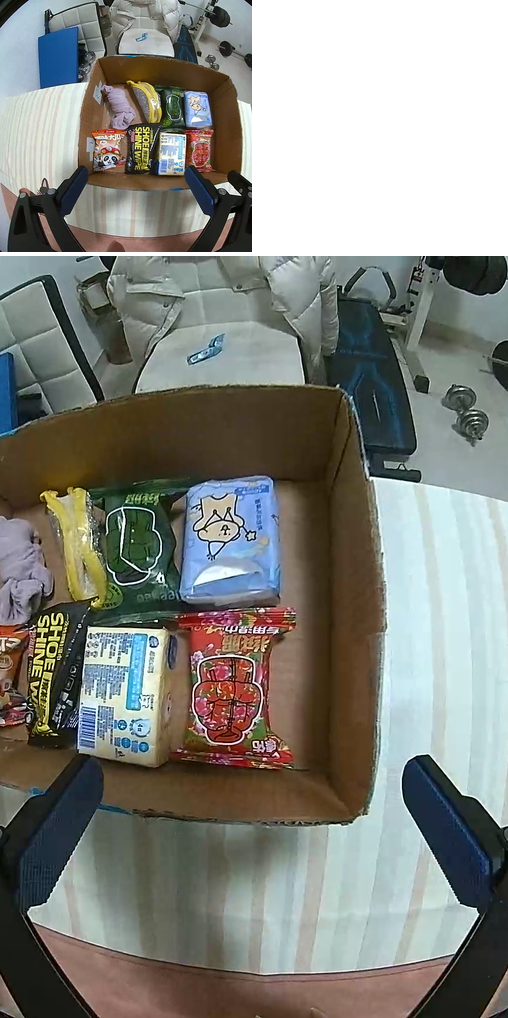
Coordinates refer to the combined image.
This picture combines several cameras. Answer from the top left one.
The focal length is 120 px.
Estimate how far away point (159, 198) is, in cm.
26.6
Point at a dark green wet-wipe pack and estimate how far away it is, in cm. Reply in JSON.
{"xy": [172, 105], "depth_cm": 25.4}
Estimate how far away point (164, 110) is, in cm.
26.0
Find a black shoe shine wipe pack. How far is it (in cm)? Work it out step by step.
Location: (141, 149)
Edge pixels: (141, 173), (143, 123)
Apparent span = √((143 - 141)² + (173 - 123)²) = 50 px
True span ≈ 11.0 cm
Distance from the camera = focal length × true span / apparent span = 120 × 11.0 / 50 = 26.4 cm
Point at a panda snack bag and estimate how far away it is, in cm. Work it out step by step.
Location: (109, 150)
Edge pixels: (109, 129), (110, 168)
Apparent span = √((110 - 109)² + (168 - 129)²) = 39 px
True span ≈ 8.5 cm
Distance from the camera = focal length × true span / apparent span = 120 × 8.5 / 39 = 26.2 cm
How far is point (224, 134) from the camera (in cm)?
24.8
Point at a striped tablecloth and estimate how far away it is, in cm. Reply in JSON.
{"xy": [38, 126], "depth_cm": 29.5}
